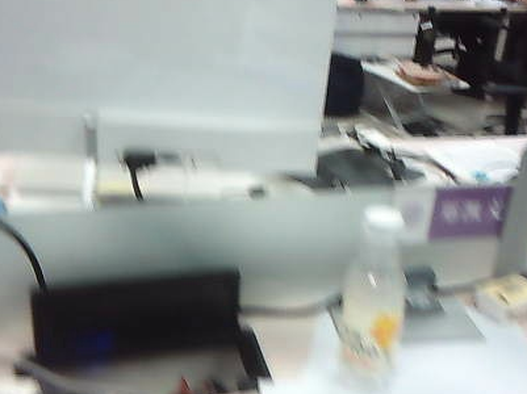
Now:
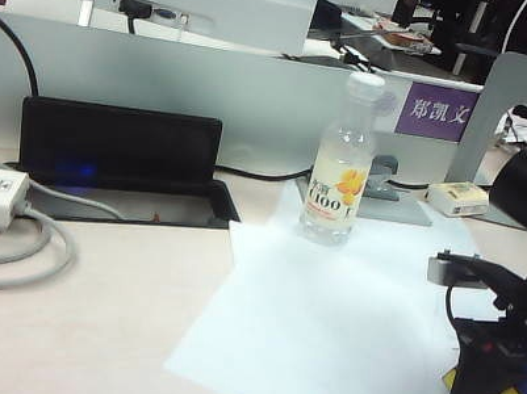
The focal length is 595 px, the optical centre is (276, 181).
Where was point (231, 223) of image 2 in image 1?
[262, 386]
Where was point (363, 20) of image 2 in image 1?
[384, 66]
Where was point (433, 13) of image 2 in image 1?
[454, 42]
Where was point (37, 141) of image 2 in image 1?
[49, 328]
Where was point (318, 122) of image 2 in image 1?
[342, 246]
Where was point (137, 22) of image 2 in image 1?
[141, 177]
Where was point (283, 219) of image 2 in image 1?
[319, 365]
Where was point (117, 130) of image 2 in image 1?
[131, 302]
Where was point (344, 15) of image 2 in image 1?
[364, 64]
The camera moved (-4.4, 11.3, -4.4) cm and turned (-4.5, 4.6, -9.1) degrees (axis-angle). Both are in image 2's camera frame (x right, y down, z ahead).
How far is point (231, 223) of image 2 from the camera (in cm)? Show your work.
In image 1: (262, 386)
Lens distortion: small
Without the rotation = (262, 386) rotated by (4.5, -4.6, 9.1) degrees = (187, 328)
Disparity in y = 328 - 223 = 105 px
Pixels from centre = 328 - 181 = 147 px
Depth = (focal length * move down - pixels from centre * move ahead) / disparity = (595 * 11.3 - 147 * (-4.4)) / 105 = (6723.5 - (-646.8)) / 105 = 7370.3 / 105 = 70.2 cm
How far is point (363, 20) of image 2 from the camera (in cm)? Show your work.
In image 1: (384, 66)
Lens distortion: small
Without the rotation = (384, 66) rotated by (4.5, -4.6, 9.1) degrees = (357, 34)
Disparity in y = 34 - 20 = 14 px
Pixels from centre = 34 - 181 = -147 px
Depth = (focal length * move down - pixels from centre * move ahead) / disparity = (595 * 11.3 - (-147) * (-4.4)) / 14 = (6723.5 - 646.8) / 14 = 6076.7 / 14 = 434.1 cm
